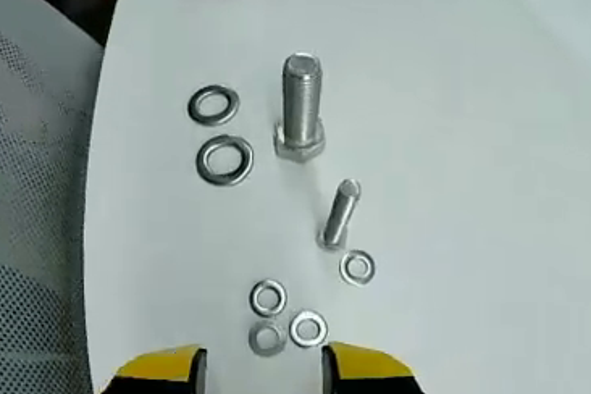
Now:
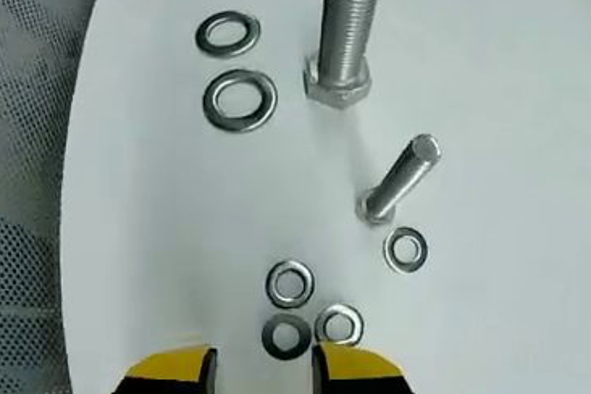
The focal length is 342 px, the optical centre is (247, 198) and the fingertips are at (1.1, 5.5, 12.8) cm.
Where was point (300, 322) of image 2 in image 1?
[277, 327]
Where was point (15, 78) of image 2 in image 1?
[18, 134]
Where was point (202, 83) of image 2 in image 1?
[195, 147]
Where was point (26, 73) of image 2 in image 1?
[28, 131]
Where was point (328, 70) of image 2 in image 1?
[291, 134]
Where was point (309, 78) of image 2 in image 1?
[277, 140]
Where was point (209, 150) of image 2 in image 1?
[202, 202]
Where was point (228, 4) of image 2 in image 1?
[211, 78]
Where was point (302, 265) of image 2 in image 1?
[277, 283]
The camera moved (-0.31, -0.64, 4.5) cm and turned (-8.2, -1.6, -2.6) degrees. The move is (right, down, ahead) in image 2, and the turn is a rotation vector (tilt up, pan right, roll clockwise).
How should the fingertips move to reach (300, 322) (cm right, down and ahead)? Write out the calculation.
Match in image 1: (277, 327)
Lens distortion: small
With the camera's turn undone = (277, 327) rotated by (8.2, 1.6, 2.6) degrees = (281, 275)
Disparity in y = 275 − 322 = -47 px
Pixels from centre = 275 − 198 = 77 px
Depth = (focal length × move down − pixels from centre × move ahead) / disparity = (342 × (-0.64) − 77 × 4.5) / (-47) = (-218.88 − 346.5) / (-47) = -565.38 / (-47) = 12.0 cm
Right of the camera ≈ 2.0 cm
Down from the camera ≈ 4.6 cm
From the fingertips = (right, down, depth) − fingertips = (2.0, 4.6, 12.0) − (1.1, 5.5, 12.8) = (0.9, -0.9, -0.8) cm
Between the fingers? yes
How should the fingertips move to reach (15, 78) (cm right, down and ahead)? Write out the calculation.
Match in image 1: (18, 134)
Lens distortion: too large to triangulate
Estimated depth ≈ 16.5 cm
Right of the camera ≈ -14.3 cm
Down from the camera ≈ -7.4 cm
From the fingertips = (right, down, depth) − fingertips = (-14.3, -7.4, 16.5) − (1.1, 5.5, 12.8) = (-15.4, -12.9, 3.7) cm
Between the fingers? no
